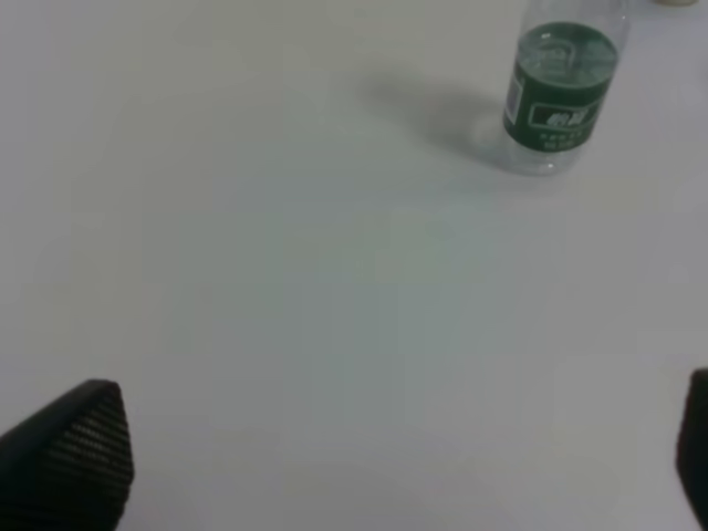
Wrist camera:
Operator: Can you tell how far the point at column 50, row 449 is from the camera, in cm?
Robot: ~9.9 centimetres
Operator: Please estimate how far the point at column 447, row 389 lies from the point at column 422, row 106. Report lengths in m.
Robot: ~0.231 metres
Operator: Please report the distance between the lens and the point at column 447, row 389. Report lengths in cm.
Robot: ~37.6 centimetres
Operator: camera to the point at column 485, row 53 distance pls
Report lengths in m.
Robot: ~0.543 metres
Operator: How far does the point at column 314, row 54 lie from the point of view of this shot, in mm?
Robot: ~545 millimetres
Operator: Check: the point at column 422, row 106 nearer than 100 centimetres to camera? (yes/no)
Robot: Yes
